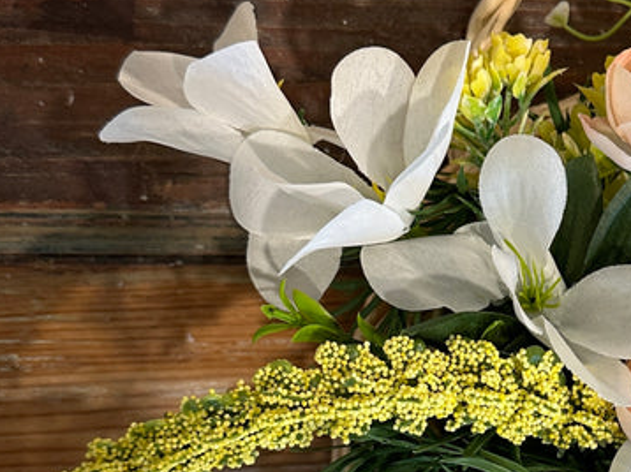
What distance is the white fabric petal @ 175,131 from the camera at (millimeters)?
That's 494 millimeters.
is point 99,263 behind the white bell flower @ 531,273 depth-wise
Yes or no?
yes
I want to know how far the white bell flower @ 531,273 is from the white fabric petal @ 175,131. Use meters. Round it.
That's roughly 0.12 meters.
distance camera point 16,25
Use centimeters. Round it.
Somewhere near 55 centimeters.
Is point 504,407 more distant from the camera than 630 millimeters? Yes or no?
no
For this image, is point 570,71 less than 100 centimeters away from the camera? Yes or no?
yes
